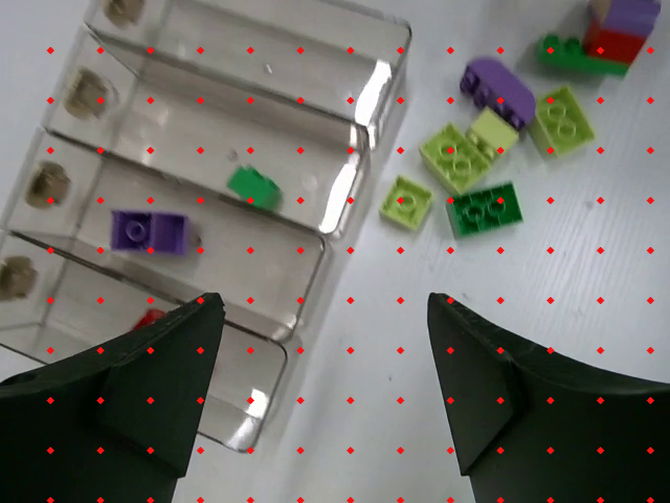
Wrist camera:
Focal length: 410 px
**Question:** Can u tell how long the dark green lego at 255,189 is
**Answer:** 0.046m

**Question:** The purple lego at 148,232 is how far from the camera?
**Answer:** 0.310m

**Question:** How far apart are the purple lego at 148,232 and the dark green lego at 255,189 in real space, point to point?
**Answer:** 0.088m

